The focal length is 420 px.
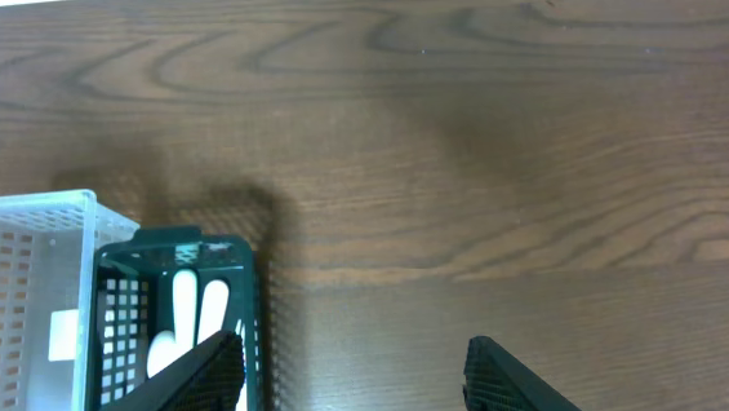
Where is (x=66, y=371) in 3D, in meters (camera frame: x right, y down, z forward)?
(-0.277, 0.154, 0.374)

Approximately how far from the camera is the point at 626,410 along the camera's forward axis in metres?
0.37

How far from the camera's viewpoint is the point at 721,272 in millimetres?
392

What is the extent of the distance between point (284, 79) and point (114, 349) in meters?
0.30

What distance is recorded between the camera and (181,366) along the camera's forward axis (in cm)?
7.1

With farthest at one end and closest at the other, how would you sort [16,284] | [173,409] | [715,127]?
[715,127], [16,284], [173,409]

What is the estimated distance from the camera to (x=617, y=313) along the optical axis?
0.39 metres

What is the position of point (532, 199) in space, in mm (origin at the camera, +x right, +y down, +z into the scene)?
(162, -5, 411)

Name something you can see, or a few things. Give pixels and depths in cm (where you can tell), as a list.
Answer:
- green basket (252, 304): 31.6 cm
- clear basket (19, 228)

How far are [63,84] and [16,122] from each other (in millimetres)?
64

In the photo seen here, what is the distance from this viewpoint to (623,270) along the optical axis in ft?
1.29

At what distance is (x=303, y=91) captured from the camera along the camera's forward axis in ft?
1.45

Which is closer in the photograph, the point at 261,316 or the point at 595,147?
the point at 261,316

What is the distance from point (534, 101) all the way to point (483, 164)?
0.289ft

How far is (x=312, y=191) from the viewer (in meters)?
0.42

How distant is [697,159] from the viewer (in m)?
0.42

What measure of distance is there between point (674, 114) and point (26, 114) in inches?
26.73

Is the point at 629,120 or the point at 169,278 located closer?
the point at 169,278
